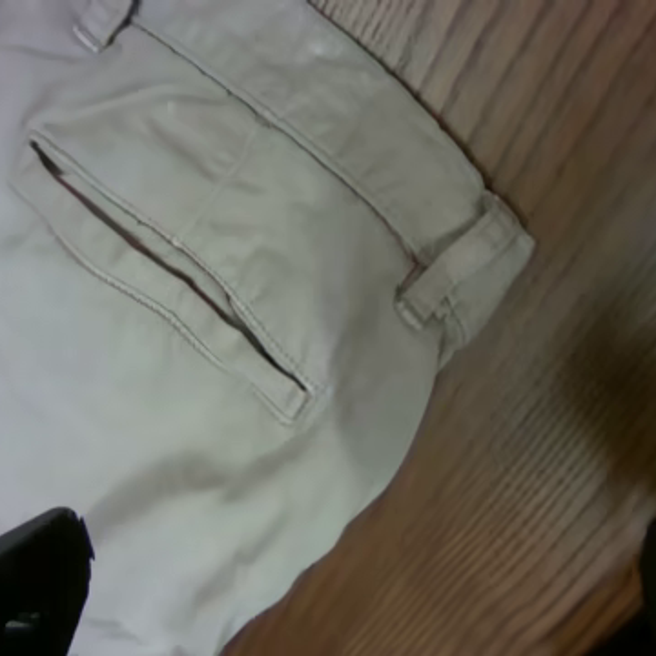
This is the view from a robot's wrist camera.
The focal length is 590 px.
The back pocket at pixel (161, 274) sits 16.9cm from the gripper's fingertips.
